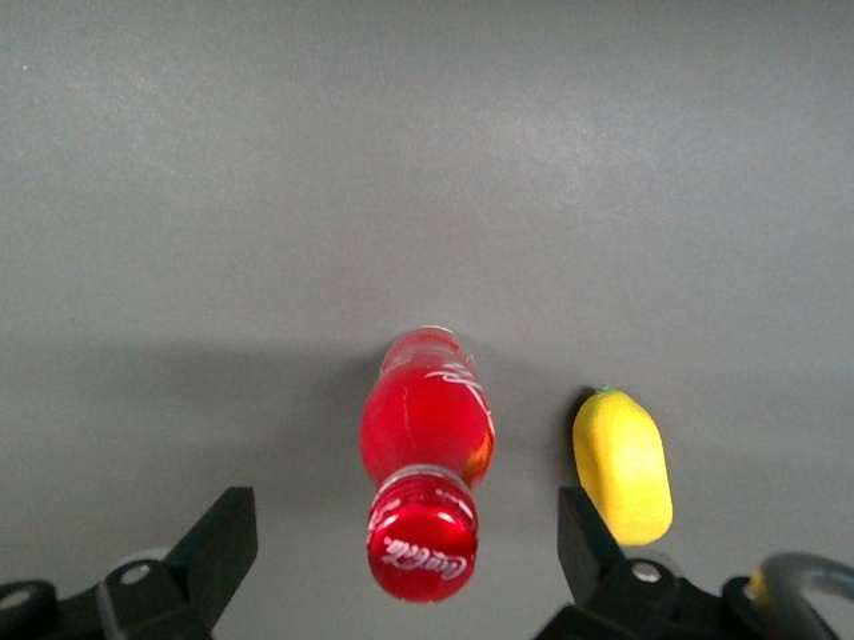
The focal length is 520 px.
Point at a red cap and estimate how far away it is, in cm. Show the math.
Location: (422, 527)
Edge pixels: (368, 534), (475, 534)
Apparent size = 475 - 368 = 107 px
Actual size: about 2.5 cm
Depth = focal length * actual size / apparent size = 520 * 2.5 / 107 = 12.1 cm
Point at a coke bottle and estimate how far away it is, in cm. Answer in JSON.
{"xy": [429, 434], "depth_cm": 15.8}
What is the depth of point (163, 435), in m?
0.307
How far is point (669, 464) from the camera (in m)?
0.313
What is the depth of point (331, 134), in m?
0.284
